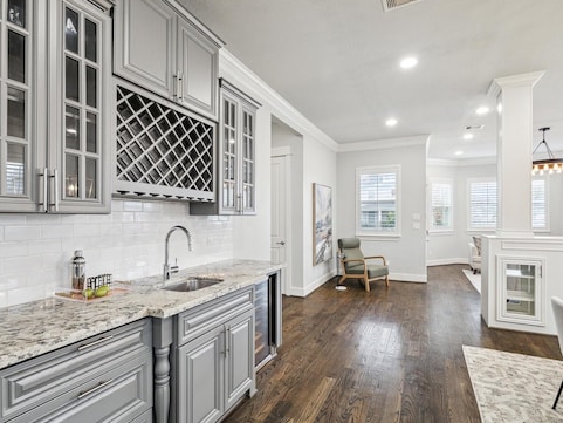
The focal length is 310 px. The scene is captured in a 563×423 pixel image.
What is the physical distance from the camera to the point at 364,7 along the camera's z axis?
91.4 inches

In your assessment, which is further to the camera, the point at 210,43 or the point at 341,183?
the point at 341,183

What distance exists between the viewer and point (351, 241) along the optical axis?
5941 millimetres

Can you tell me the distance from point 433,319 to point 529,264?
128 cm

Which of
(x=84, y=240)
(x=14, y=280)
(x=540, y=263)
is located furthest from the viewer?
(x=540, y=263)

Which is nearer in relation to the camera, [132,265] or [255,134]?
[132,265]

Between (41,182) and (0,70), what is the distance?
1.48ft

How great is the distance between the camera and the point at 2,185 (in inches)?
49.8

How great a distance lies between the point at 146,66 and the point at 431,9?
212 centimetres

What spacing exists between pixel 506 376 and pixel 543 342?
1.13m

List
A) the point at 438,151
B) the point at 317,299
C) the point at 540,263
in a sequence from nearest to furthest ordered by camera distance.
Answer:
the point at 540,263 < the point at 317,299 < the point at 438,151

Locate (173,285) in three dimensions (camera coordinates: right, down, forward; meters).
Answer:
(-0.75, 0.52, 2.17)

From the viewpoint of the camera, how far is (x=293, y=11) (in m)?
2.37

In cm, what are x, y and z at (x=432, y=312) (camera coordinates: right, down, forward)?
(213, 142, 423)

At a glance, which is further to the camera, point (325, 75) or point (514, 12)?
point (325, 75)

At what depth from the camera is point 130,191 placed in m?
1.79

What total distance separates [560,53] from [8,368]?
458cm

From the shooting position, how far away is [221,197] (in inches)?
100

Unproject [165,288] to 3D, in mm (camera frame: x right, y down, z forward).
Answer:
(-792, 532, 2113)

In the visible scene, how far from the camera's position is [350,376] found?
2563 mm

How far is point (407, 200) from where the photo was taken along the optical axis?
6063mm

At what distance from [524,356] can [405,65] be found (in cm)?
312

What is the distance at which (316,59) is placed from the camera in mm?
3093
